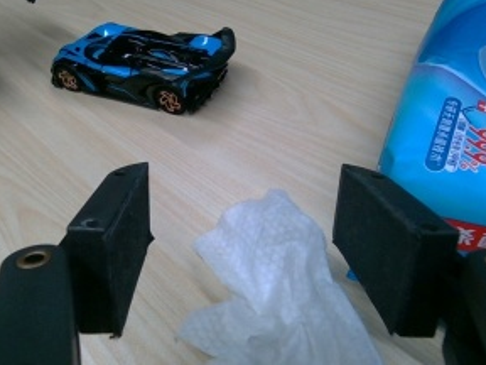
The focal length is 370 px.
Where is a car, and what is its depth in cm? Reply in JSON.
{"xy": [154, 70], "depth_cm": 24.7}
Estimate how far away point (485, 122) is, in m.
0.136
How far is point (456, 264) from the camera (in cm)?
6.7
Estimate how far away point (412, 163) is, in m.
0.128
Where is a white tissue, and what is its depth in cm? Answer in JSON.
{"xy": [287, 321], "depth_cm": 13.2}
